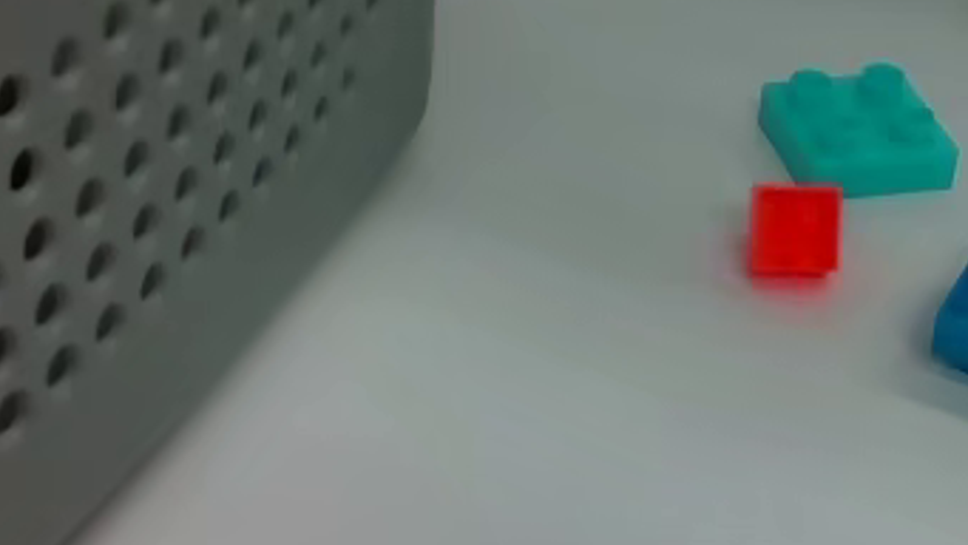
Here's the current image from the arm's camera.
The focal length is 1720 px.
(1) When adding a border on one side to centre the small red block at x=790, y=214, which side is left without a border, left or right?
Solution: Left.
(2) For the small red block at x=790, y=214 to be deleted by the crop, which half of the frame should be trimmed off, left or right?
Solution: Right.
